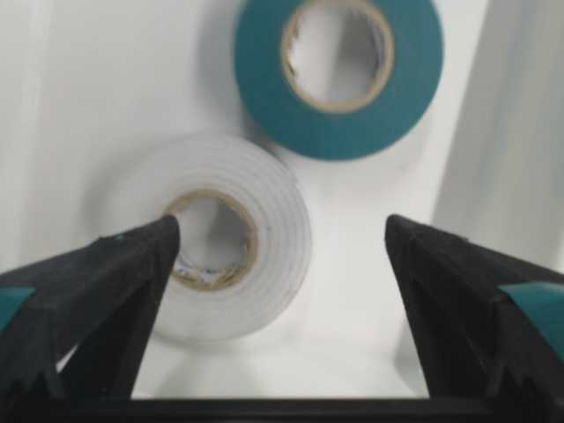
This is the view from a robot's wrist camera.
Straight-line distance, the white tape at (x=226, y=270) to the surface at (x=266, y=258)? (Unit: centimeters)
1.6 centimetres

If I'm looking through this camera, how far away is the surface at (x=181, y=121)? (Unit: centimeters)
20.7 centimetres

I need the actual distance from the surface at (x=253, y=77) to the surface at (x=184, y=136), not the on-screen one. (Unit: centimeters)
3.9 centimetres

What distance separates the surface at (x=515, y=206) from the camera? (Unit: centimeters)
19.1 centimetres

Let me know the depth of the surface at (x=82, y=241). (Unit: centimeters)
21.6 centimetres

